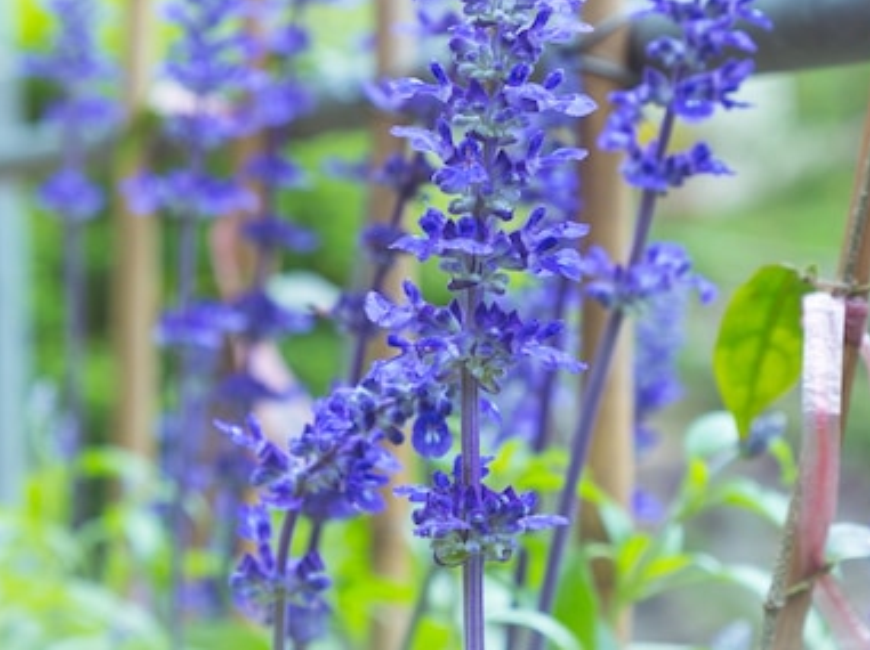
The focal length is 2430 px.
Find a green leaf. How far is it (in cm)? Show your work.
Pixel: (759, 343)
Opposite edges: (738, 434), (782, 265)
Size in the image = √((782 − 738)² + (434 − 265)²) = 175 px
Physical size ≈ 4.7 cm
Distance = focal length × physical size ÷ size in the image = 2430 × 4.7 ÷ 175 = 65.3 cm
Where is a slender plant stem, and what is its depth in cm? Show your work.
Pixel: (594, 397)
Opposite edges: (535, 648), (672, 110)
Size in the image = √((672 − 535)² + (648 − 110)²) = 555 px
Physical size ≈ 15.9 cm
Distance = focal length × physical size ÷ size in the image = 2430 × 15.9 ÷ 555 = 69.6 cm
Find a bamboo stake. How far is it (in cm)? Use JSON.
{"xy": [124, 220], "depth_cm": 126.8}
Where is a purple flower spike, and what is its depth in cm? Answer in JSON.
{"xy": [78, 74], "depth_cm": 118.7}
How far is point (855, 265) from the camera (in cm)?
61.6
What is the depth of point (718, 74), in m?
0.644
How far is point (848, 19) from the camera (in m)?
0.674
